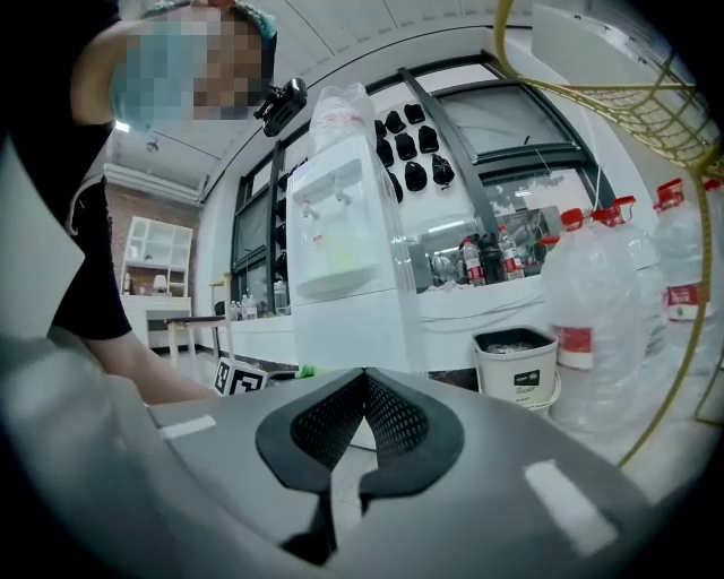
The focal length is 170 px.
[request] For this photo, is the spot at column 381, row 275 or the spot at column 326, row 330 closer to the camera? Answer in a sentence.
[reply] Between the spot at column 381, row 275 and the spot at column 326, row 330, the one that comes first in depth is the spot at column 381, row 275.
[request] For this photo, is the spot at column 258, row 287 or the spot at column 406, row 209 closer to the camera? Answer in a sentence.
[reply] Between the spot at column 258, row 287 and the spot at column 406, row 209, the one that comes first in depth is the spot at column 406, row 209.
[request] For this photo, is the spot at column 365, row 144 or the spot at column 507, row 316 closer to the camera? Answer in a sentence.
[reply] Between the spot at column 365, row 144 and the spot at column 507, row 316, the one that comes first in depth is the spot at column 365, row 144.
[request] Distance of the spot at column 419, row 172 from the lens? Give it in millimeters. Answer in a sentence.
[reply] Measured from the camera, the spot at column 419, row 172 is 917 millimeters away.
[request] Report the point-to-point distance between the spot at column 365, row 144 and the spot at column 507, row 316. Give it in millimeters. Answer in a sentence.
[reply] The spot at column 507, row 316 lies at a distance from the spot at column 365, row 144 of about 680 millimeters.
